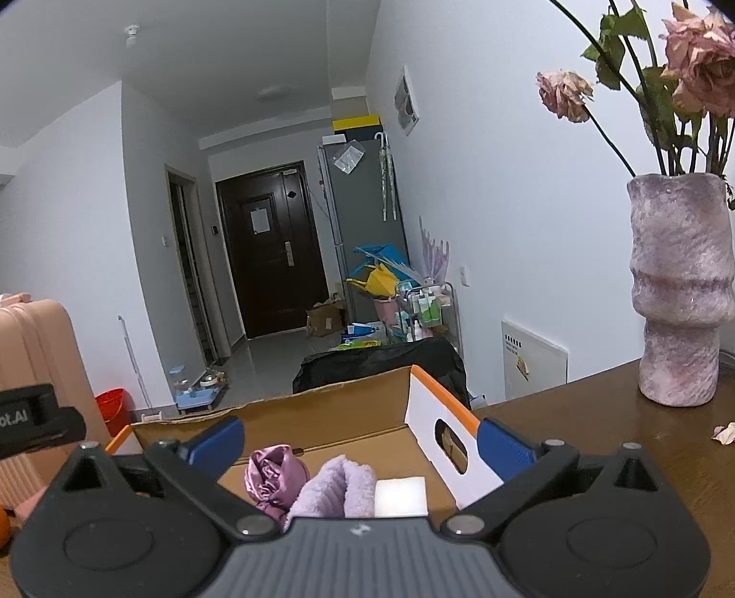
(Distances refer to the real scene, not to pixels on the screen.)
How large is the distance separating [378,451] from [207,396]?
2464 millimetres

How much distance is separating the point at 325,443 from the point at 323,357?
70.9cm

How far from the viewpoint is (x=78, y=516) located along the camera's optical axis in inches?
1.59

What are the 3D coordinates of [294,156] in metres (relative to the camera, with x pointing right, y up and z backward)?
(-0.923, 1.830, -4.284)

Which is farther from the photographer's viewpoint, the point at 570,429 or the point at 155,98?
the point at 155,98

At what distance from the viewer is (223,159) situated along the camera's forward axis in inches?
164.00

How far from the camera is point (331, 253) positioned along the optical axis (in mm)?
4542

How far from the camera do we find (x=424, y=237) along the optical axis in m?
2.22

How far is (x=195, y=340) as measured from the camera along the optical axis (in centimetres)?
305.8

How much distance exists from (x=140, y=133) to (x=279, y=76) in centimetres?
139.9

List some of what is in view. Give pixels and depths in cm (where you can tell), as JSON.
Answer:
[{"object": "white foam block", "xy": [401, 497], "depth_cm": 18.5}, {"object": "petal", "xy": [728, 433]}, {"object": "lilac fluffy towel", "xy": [335, 489], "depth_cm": 21.1}, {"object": "shiny purple satin cloth", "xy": [272, 479], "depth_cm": 23.5}]

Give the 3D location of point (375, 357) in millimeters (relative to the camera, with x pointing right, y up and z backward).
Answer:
(25, -170, -1039)

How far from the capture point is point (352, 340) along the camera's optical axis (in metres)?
2.65

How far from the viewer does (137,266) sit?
220.5 cm

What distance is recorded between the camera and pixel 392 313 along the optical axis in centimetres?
240.0

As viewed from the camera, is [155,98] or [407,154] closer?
[407,154]

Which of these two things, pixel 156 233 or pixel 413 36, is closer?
pixel 413 36

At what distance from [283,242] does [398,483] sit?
175.77 inches
